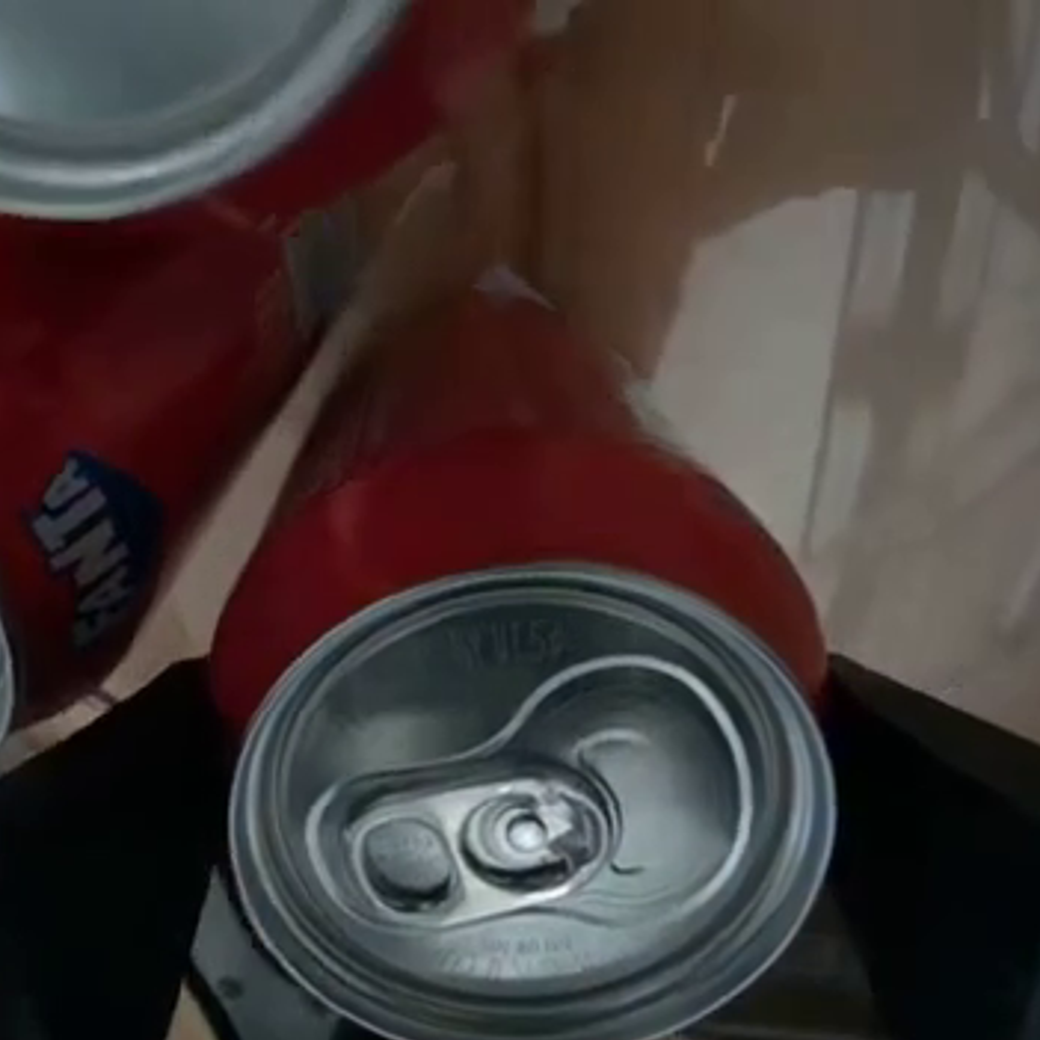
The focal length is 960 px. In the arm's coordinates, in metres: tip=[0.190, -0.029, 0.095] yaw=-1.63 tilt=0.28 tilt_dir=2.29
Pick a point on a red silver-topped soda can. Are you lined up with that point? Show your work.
Red silver-topped soda can: at (517, 662)
Spot straight below the gripper: (554, 371)
Offset right in the picture: about 0.004 m
Offset up in the picture: about 0.023 m (measured parallel to the ground, though from here the point appears below the landing spot)
Picture right, in the arm's axes = (cos(yaw), sin(yaw)) = (cos(-1.63), sin(-1.63)) = (-0.059, -0.998)
Picture up, in the arm's axes = (-sin(yaw), cos(yaw)) = (0.998, -0.059)
Move = offset right * picture right + offset up * picture up = 0.004 * (-0.059, -0.998) + 0.023 * (0.998, -0.059) = (0.023, -0.005) m
Goal = tip + move = (0.190, -0.029) + (0.023, -0.005) = (0.213, -0.034) m
Length of the move = sqrt(0.023^2 + (-0.005)^2) = 0.024 m
Lined up (within 0.02 m)? 0.024 >= 0.02, so no
